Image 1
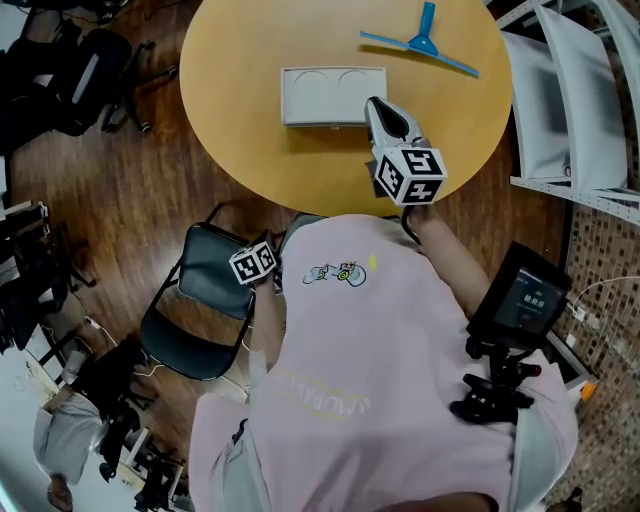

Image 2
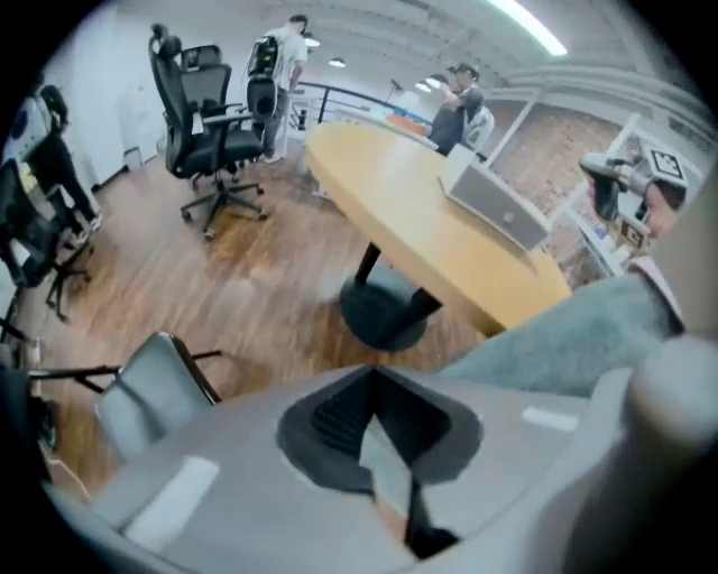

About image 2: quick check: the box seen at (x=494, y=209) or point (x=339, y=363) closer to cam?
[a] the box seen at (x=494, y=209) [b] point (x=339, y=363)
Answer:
[a]
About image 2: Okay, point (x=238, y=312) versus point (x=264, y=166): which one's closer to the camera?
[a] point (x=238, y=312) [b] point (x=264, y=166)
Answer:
[a]
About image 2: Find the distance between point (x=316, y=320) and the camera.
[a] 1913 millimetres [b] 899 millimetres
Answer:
[b]
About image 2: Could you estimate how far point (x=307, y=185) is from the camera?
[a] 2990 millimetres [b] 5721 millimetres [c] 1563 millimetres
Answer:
[c]
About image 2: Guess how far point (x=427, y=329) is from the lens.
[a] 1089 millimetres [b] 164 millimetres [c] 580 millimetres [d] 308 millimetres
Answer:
[a]
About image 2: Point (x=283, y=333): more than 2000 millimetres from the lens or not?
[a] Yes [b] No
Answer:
[b]
